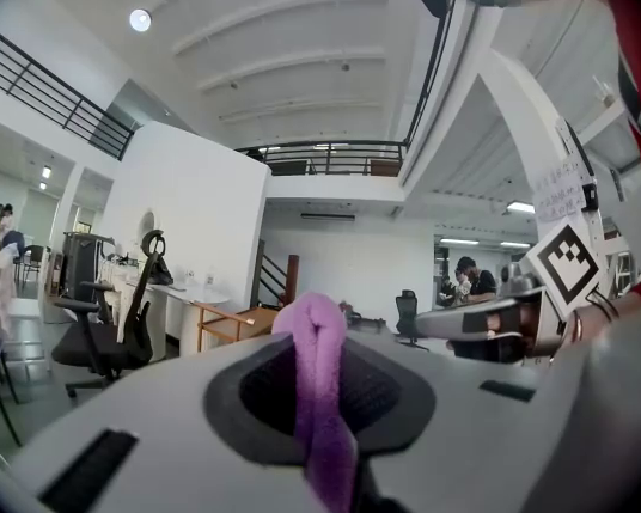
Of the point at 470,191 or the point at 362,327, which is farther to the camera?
the point at 362,327

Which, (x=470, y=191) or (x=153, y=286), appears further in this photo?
(x=470, y=191)

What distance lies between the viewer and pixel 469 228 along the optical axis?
158.12 inches

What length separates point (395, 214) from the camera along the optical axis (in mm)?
3665

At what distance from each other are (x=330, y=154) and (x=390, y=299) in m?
3.133

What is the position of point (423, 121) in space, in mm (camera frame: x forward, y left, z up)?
(1456, -1103, 1394)

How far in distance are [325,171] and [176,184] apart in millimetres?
2364

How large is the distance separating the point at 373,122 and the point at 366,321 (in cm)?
520.7

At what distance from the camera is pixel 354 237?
12.679 feet

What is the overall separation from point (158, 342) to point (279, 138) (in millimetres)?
6464

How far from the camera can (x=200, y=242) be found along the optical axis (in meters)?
1.568

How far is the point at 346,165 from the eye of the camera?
3.010 m

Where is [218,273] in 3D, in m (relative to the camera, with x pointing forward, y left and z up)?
(1.496, 0.926, -0.162)

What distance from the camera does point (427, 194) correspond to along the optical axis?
2635 mm

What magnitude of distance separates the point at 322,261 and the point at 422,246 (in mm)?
2213

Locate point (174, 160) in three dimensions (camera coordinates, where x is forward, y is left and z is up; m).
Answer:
(1.800, 1.965, 1.268)

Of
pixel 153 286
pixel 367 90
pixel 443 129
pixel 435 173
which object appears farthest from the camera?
pixel 367 90

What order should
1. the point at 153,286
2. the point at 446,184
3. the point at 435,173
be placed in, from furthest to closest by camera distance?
1. the point at 446,184
2. the point at 435,173
3. the point at 153,286

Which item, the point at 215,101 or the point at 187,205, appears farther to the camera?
the point at 215,101

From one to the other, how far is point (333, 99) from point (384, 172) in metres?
2.835

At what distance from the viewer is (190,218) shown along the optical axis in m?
1.623

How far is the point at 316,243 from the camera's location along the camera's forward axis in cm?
398.6

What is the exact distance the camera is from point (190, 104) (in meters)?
3.342
